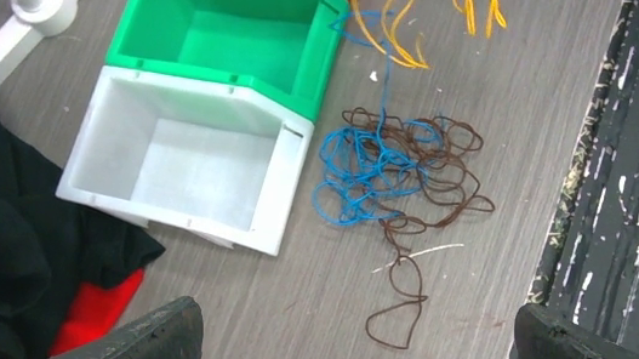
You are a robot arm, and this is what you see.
Is the white bin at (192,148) located on the left relative to the gripper in this image?
(A) No
(B) Yes
=> B
how far in front of the tool tip is the white bin, along the approach
(A) 56.7cm
(B) 31.1cm
=> B
